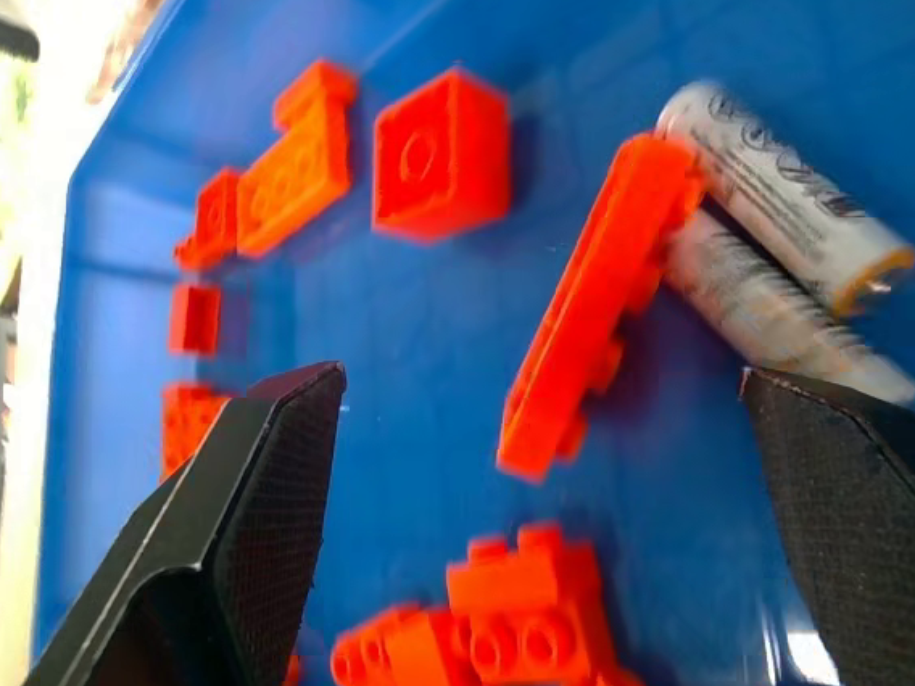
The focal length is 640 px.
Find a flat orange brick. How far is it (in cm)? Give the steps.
Pixel: (598, 305)
Edges: (523, 476), (676, 140)
Size in the image = √((676 − 523)² + (476 − 140)²) = 369 px
Physical size ≈ 7.2 cm
Depth = focal length × physical size / size in the image = 640 × 7.2 / 369 = 12.5 cm
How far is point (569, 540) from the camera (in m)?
0.140
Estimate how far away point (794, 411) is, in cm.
8.3
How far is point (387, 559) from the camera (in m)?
0.184
